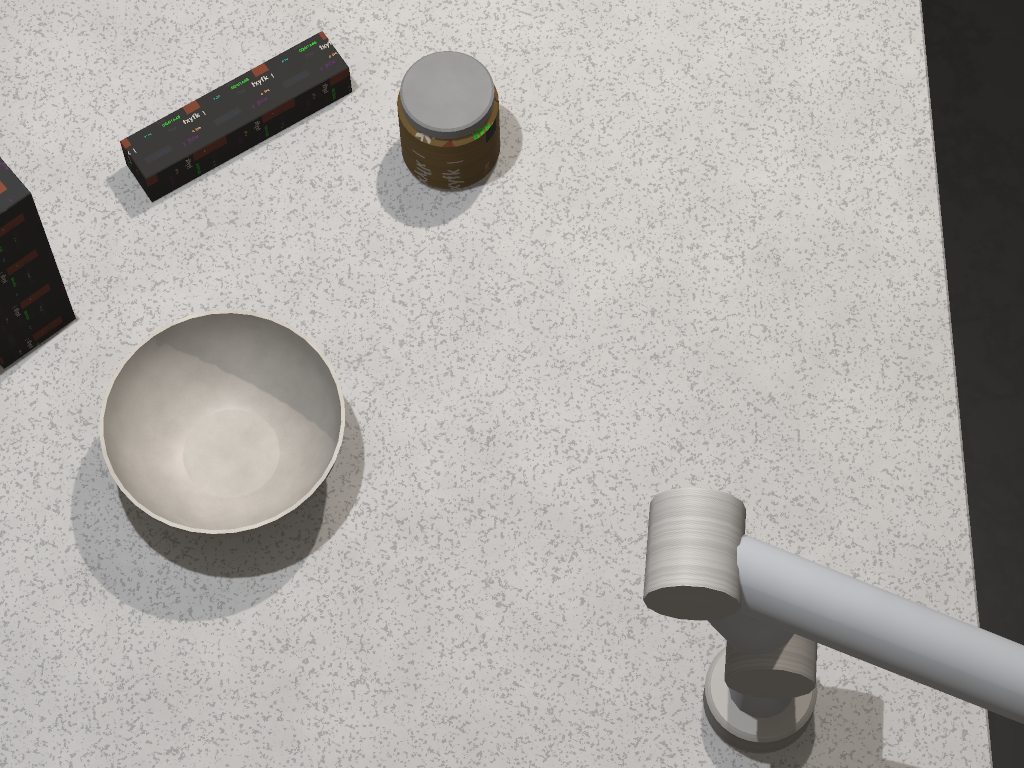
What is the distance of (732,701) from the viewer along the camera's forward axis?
1.99 m

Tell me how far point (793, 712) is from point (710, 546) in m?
0.29

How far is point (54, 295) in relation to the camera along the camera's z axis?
2115mm

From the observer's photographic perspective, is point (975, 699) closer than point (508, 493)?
Yes

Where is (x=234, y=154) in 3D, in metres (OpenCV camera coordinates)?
(-0.229, -0.190, 2.224)

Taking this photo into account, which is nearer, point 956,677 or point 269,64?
point 956,677

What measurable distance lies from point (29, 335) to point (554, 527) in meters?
0.45

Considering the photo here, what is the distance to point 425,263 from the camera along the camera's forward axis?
218.4cm

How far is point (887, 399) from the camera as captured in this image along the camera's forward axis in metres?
2.13

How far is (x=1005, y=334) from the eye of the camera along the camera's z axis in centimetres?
292.5

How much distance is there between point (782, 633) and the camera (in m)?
1.85

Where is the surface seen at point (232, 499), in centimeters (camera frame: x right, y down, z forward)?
(-21.7, 9.0, 209.3)

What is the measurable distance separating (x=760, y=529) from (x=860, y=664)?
0.13 metres

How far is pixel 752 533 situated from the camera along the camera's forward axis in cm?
208.0

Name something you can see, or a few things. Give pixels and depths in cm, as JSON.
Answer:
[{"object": "box", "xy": [236, 116], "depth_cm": 219.9}, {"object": "jar", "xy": [449, 120], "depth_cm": 213.1}]

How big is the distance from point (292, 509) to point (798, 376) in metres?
0.42

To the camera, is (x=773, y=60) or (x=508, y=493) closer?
(x=508, y=493)

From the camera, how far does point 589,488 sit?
209.8cm
